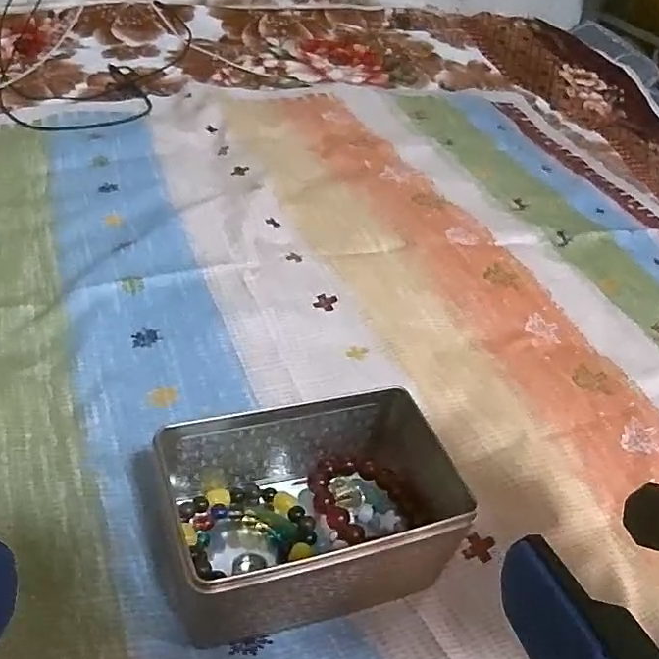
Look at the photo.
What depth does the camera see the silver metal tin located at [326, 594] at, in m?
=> 0.267 m
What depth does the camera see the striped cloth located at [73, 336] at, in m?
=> 0.424 m
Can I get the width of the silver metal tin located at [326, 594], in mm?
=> 112 mm
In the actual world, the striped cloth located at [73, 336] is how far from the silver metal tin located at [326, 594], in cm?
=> 26.3 cm
